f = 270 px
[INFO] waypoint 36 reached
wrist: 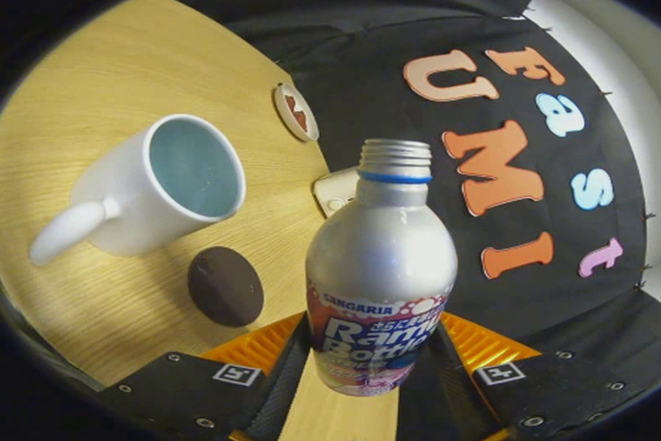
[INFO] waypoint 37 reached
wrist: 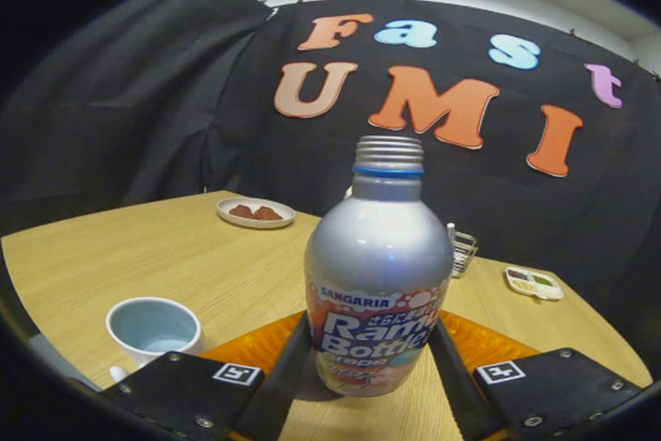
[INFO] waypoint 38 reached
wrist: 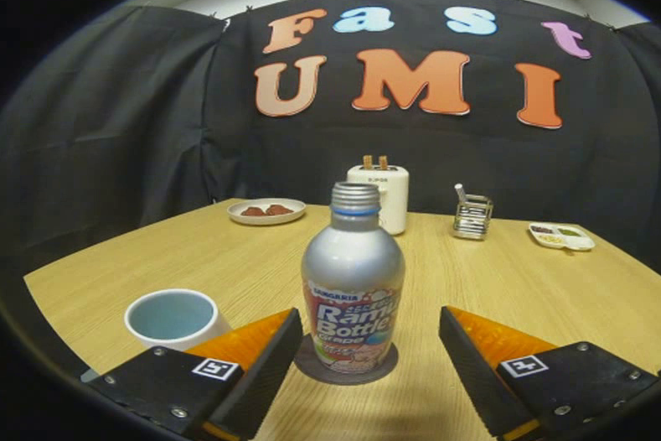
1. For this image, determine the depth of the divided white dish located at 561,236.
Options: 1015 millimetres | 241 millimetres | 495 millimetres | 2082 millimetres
495 millimetres
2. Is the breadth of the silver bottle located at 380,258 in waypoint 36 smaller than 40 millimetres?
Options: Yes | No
No
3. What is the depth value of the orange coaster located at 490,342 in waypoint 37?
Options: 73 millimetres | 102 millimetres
102 millimetres
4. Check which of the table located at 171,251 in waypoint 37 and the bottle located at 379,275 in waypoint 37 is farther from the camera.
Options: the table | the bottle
the table
